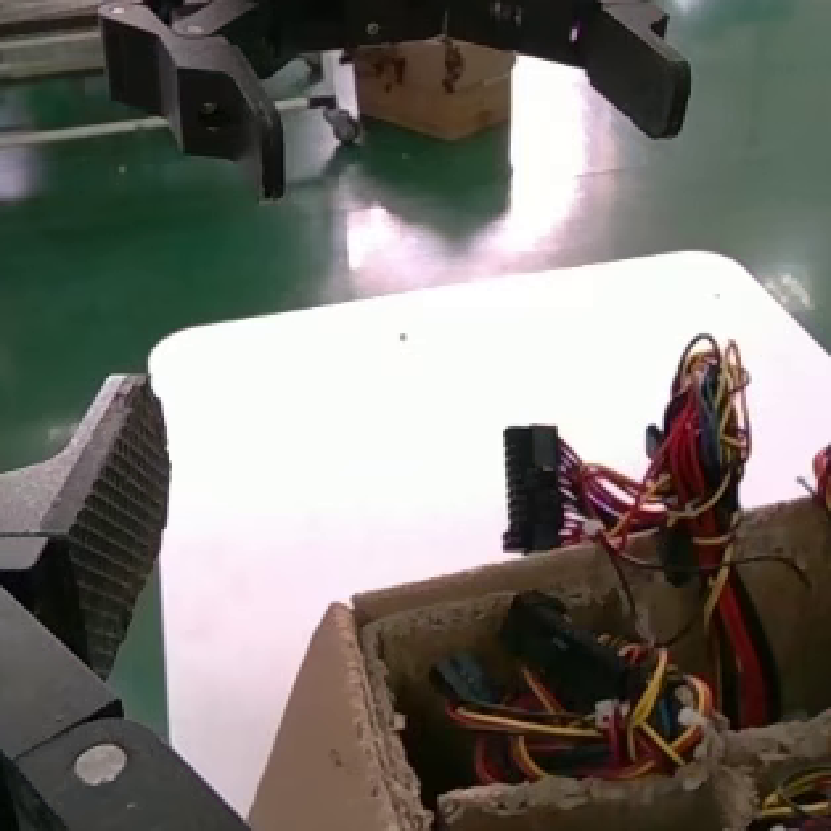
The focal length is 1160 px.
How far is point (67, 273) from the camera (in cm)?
242.4
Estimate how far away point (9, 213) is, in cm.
267.1
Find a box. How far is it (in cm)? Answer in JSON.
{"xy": [432, 83], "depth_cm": 306.4}
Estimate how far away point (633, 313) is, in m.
0.988
